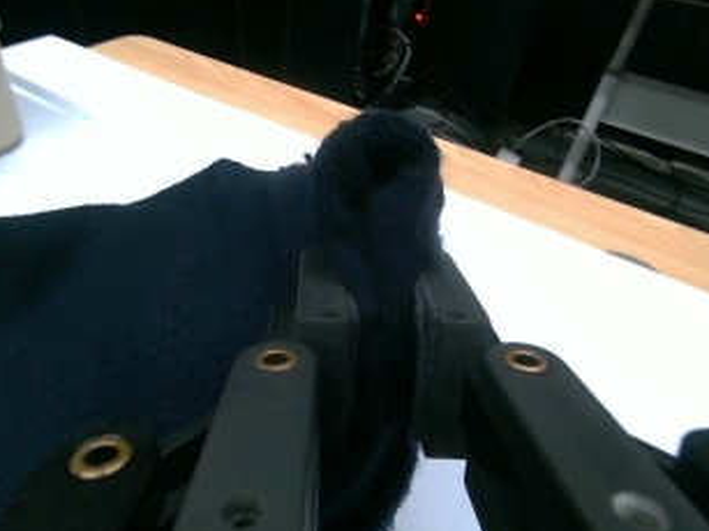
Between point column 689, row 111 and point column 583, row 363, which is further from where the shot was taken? Point column 689, row 111
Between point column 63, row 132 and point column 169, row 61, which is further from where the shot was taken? Point column 169, row 61
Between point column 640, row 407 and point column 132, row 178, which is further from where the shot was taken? Point column 132, row 178
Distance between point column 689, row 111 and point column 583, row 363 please Around 1402 mm
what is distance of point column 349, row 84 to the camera Around 1524 mm
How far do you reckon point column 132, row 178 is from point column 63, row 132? Around 85 mm
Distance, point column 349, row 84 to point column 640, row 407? Around 1443 mm
